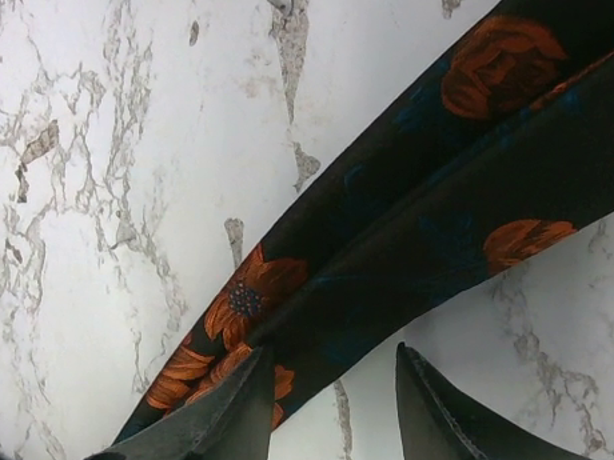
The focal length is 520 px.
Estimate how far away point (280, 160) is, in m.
0.16
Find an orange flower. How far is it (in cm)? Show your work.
Pixel: (262, 284)
Edges: (234, 276), (268, 311)
Apparent size = sqrt((268 - 234)^2 + (311 - 276)^2) = 49 px
Real size ≈ 1.5 cm
Distance = focal length * real size / apparent size = 520 * 1.5 / 49 = 15.9 cm
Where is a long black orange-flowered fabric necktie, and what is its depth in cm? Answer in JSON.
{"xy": [606, 78], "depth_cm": 10.5}
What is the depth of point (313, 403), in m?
0.17
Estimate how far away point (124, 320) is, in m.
0.20
